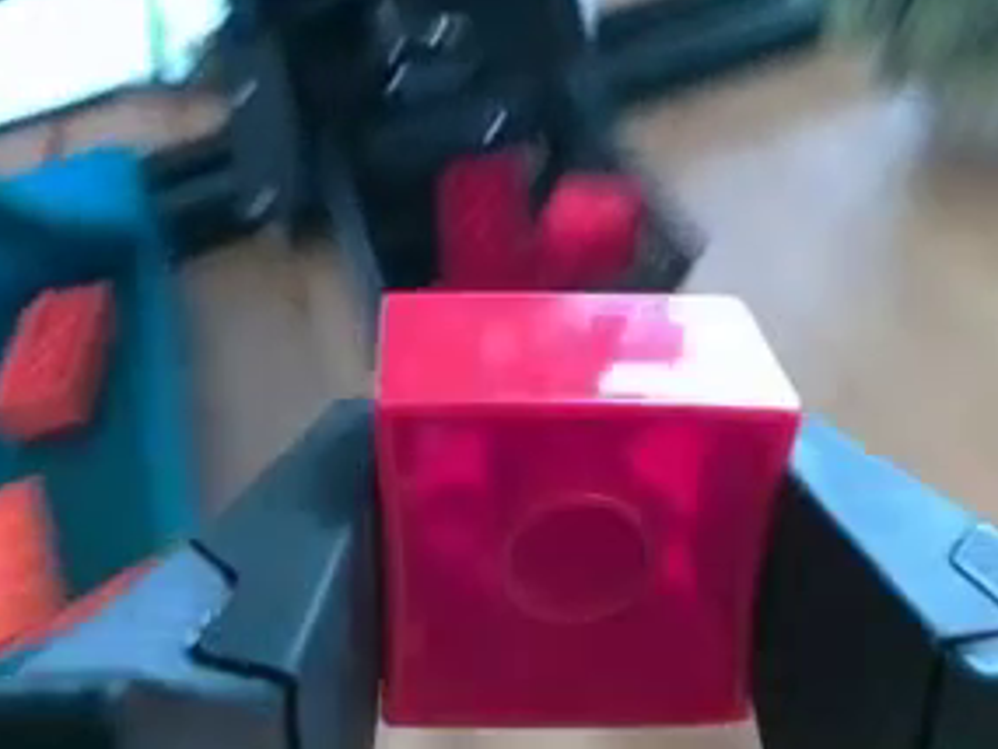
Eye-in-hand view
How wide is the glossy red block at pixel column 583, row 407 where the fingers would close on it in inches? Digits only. 1.1
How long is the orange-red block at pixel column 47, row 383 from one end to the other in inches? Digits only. 2.8
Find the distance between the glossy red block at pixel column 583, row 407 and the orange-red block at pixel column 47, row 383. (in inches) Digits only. 15.5
